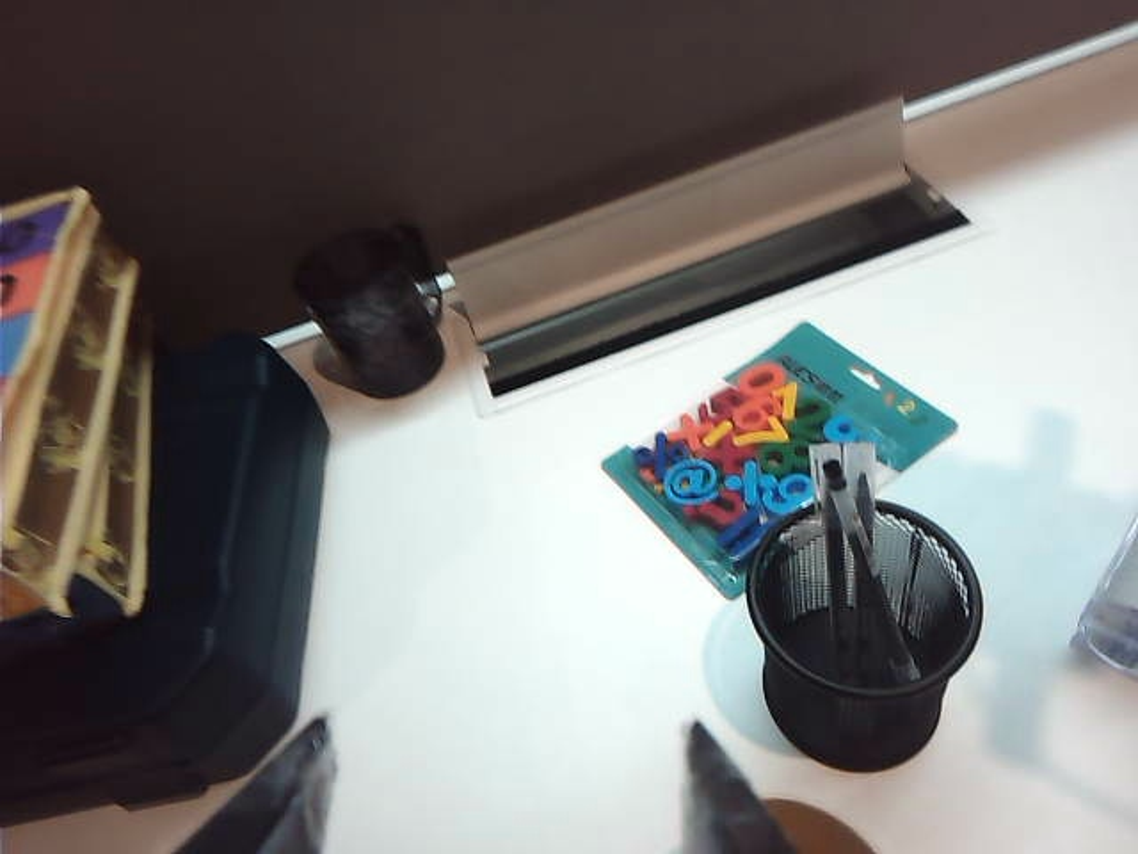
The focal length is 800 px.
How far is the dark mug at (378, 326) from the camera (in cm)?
56.8
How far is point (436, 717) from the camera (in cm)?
43.6
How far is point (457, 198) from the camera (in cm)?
59.9
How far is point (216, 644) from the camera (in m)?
0.39
